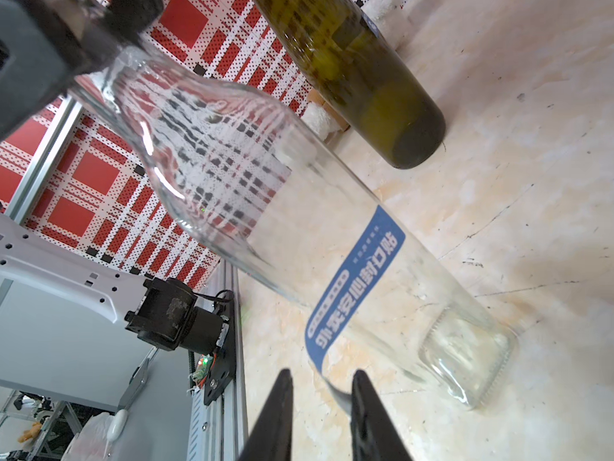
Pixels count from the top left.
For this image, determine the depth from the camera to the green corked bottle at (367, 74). 26.2 cm.
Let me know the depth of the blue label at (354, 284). 11.2 cm.
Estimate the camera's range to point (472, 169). 25.5 cm.
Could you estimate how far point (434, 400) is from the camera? 19.1 cm.
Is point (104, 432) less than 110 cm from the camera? Yes.
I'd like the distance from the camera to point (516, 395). 15.8 cm.
